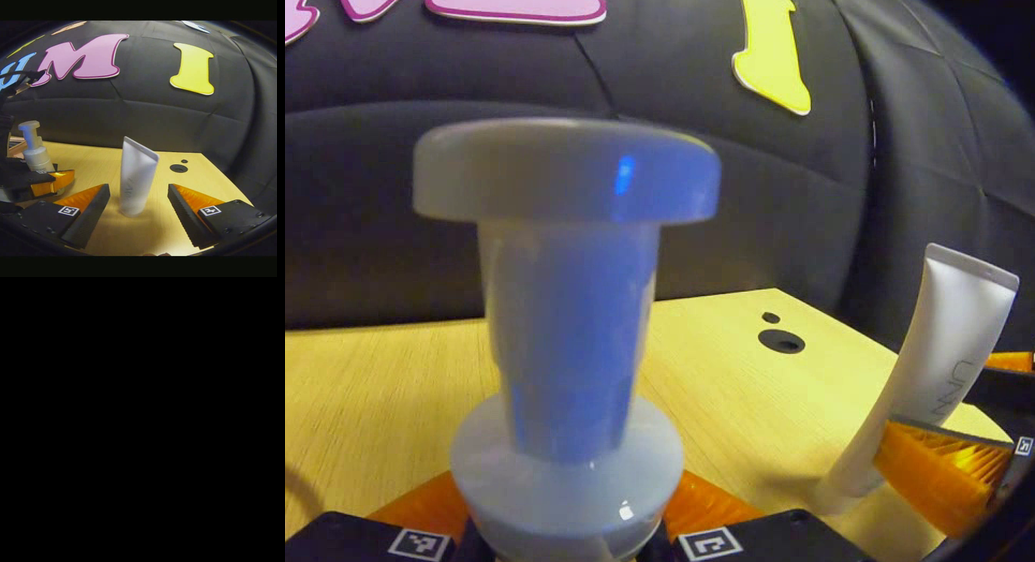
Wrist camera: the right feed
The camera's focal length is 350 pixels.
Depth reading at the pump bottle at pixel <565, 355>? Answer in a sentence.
The camera is 0.052 meters from the pump bottle at pixel <565, 355>.
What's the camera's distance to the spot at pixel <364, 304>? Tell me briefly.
Somewhere near 0.235 meters.
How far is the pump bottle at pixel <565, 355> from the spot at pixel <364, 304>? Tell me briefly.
Best guess: 0.313 meters.
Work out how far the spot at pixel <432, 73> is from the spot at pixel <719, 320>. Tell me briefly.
0.397 meters
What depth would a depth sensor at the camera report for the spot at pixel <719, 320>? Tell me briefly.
0.404 meters or so.
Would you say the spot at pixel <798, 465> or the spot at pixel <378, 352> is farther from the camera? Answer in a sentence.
The spot at pixel <378, 352> is farther.
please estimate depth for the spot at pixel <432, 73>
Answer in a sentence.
It's roughly 0.170 meters from the lens.
